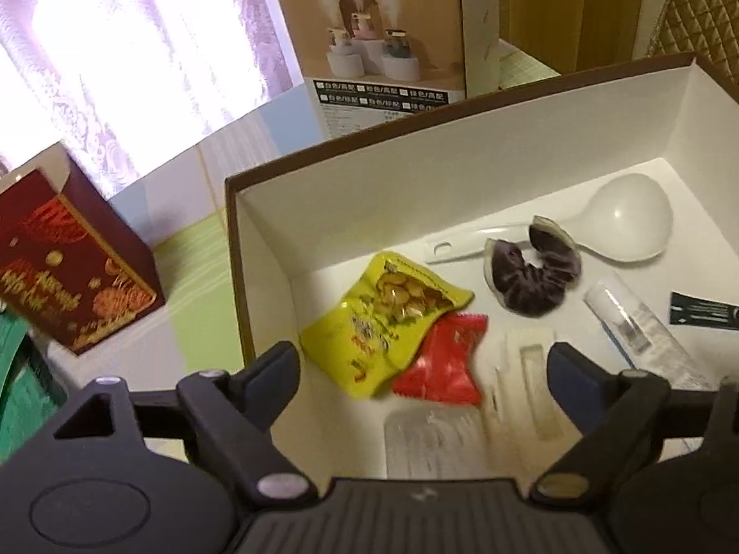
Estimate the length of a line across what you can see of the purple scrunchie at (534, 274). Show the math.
Real size ≈ 6.3 cm
Opposite edges: (491, 289), (578, 248)
Size in the image = √((578 − 491)² + (289 − 248)²) = 96 px
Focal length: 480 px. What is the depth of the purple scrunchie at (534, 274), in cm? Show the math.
Distance = focal length × real size ÷ size in the image = 480 × 6.3 ÷ 96 = 31.5 cm
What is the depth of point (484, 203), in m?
0.360
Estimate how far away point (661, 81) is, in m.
0.312
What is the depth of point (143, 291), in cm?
33.0
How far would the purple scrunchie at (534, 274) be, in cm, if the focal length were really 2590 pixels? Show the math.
Distance = focal length × real size ÷ size in the image = 2590 × 6.3 ÷ 96 = 170.0 cm
